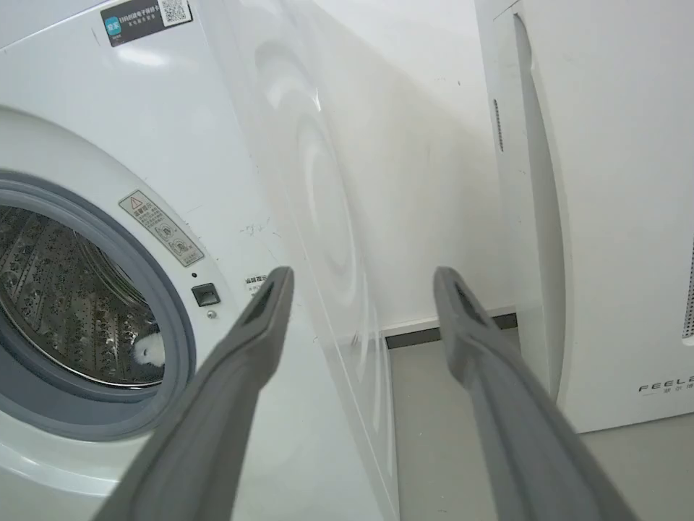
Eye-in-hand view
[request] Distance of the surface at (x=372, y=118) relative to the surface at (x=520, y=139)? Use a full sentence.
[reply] A string stretched from the surface at (x=520, y=139) to the surface at (x=372, y=118) would measure 36.0 cm.
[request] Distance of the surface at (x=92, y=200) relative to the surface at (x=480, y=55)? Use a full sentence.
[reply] A string stretched from the surface at (x=480, y=55) to the surface at (x=92, y=200) would measure 70.4 cm.
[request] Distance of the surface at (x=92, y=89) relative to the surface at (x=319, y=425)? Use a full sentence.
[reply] A string stretched from the surface at (x=319, y=425) to the surface at (x=92, y=89) would measure 36.8 cm.
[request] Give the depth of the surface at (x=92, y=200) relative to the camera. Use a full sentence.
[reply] Along the camera's viewing axis, the surface at (x=92, y=200) is 32.4 cm out.
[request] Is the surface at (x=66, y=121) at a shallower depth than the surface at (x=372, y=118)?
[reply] yes
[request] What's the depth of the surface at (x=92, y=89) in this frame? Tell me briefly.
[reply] The scene depth at the surface at (x=92, y=89) is 26.8 cm.
